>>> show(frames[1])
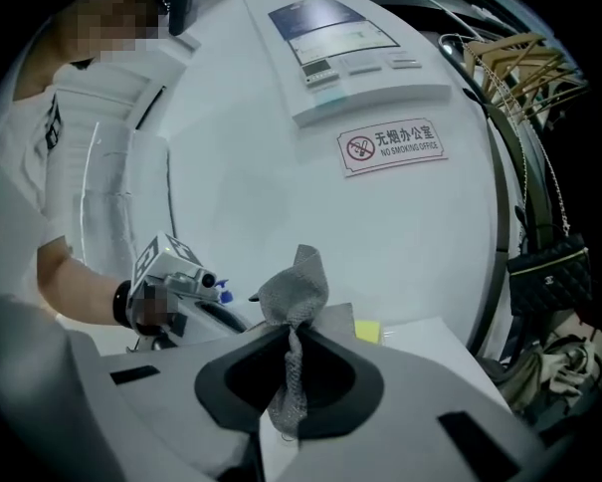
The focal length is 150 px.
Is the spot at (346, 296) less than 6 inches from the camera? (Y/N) N
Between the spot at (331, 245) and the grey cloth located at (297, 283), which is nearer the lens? It's the grey cloth located at (297, 283).
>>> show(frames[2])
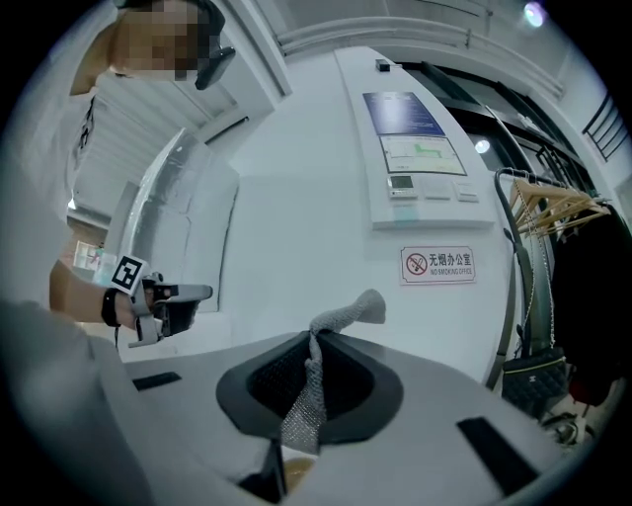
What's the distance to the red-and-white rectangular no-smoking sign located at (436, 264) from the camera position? The red-and-white rectangular no-smoking sign located at (436, 264) sits about 14.9 inches away.
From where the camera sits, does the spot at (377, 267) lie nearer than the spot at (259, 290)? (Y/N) Y
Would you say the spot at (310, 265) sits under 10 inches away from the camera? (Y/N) N
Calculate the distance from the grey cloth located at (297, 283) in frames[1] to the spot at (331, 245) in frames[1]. Roughly 10.2 inches.
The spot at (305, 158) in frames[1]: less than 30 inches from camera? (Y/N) Y
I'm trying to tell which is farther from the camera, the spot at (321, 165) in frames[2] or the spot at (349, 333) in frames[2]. The spot at (321, 165) in frames[2], it's more distant.
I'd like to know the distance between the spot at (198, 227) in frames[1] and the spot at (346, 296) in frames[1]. I'd say 21.2 inches.
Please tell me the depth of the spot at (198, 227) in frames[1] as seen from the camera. It's 19.0 inches away.
